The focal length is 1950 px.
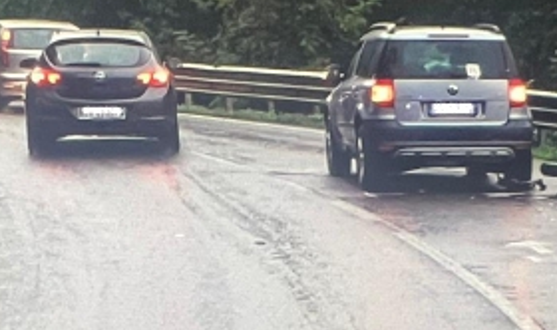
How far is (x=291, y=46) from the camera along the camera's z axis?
42513 mm

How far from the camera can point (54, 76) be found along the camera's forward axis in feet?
84.9

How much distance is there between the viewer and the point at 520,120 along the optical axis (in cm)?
2109

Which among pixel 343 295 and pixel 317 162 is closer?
pixel 343 295

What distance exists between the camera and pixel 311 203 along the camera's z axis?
65.5 ft

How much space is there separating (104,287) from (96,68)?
1188cm

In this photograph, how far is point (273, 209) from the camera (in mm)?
19430

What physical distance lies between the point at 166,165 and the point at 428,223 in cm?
687

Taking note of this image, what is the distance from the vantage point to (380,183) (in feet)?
70.5

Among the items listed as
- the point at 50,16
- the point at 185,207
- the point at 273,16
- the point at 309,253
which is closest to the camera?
the point at 309,253

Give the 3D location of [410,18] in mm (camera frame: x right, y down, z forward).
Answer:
(3137, -3469, 46241)

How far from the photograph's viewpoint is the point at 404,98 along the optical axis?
827 inches

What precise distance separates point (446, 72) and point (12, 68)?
16.4 metres

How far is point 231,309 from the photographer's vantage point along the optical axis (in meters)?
13.1

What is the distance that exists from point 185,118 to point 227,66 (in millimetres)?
5080

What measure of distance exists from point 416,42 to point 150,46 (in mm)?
6273

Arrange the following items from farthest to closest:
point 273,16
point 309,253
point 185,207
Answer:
point 273,16 → point 185,207 → point 309,253

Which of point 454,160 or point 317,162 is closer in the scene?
point 454,160

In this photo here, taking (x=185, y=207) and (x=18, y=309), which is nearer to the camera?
(x=18, y=309)

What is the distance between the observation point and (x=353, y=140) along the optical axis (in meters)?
22.1

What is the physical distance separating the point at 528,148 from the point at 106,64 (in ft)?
22.8

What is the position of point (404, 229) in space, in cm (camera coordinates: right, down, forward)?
(115, 59, 1774)

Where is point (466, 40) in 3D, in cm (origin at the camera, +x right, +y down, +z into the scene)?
(204, -135, 2122)
